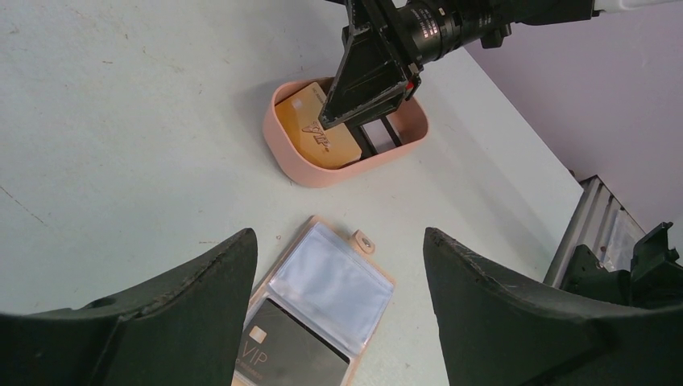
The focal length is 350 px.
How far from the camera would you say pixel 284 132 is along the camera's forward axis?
302 mm

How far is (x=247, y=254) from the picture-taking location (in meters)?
0.134

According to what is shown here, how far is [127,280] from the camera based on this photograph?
0.775ft

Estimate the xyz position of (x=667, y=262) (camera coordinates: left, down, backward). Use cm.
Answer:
(-32.5, 6.9, -34.4)

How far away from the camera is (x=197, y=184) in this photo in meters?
0.288

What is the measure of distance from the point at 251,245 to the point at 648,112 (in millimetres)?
706

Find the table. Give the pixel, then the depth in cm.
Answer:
(121, 121), 28.1 cm

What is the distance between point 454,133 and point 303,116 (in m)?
0.259

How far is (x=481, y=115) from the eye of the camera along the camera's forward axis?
55.7 cm

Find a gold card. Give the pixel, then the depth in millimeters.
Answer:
(310, 137), 331 millimeters

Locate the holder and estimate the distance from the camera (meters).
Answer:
[330,281], 0.296 meters

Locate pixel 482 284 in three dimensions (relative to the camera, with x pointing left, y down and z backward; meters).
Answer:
(-0.035, 0.023, -0.087)

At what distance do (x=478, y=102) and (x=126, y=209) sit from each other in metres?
0.521

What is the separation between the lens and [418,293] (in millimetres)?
346

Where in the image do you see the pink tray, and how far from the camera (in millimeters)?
[278,141], 311 millimeters

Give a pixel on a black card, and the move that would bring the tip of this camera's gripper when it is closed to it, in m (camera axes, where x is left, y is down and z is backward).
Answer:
(294, 358), offset (0.035, 0.104, -0.107)

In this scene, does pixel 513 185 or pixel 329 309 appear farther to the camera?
pixel 513 185

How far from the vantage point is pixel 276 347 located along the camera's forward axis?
9.96 inches

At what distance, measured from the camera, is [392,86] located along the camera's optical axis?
0.292m

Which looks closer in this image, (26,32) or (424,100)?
(26,32)

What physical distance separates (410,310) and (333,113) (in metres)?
0.199

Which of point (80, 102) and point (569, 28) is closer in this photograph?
point (80, 102)
